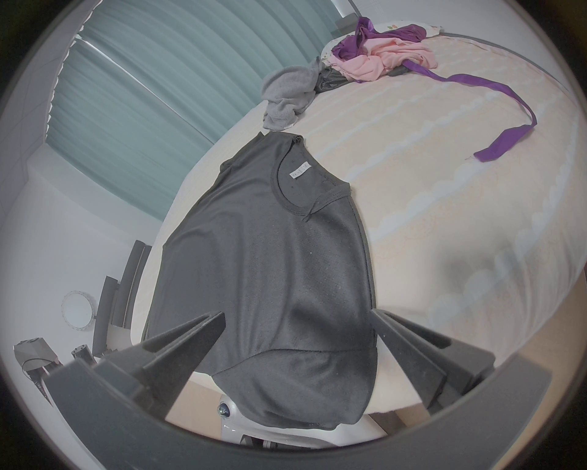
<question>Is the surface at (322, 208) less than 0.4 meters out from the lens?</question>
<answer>yes</answer>
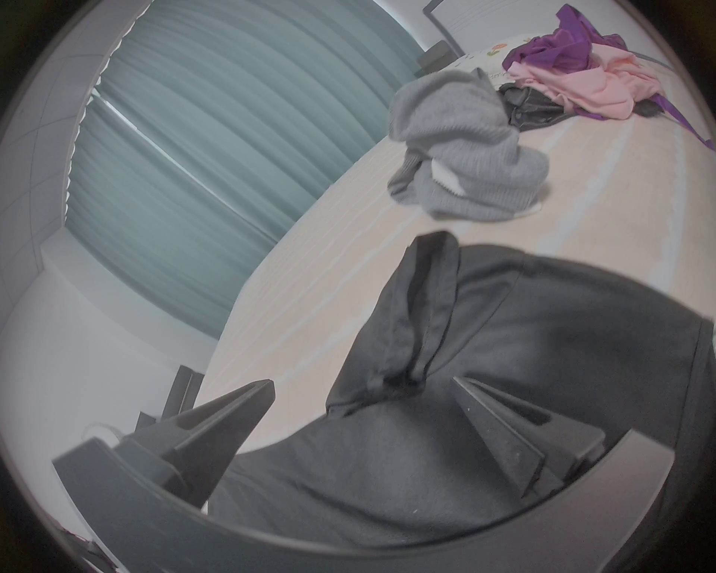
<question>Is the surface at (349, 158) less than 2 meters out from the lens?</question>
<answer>yes</answer>
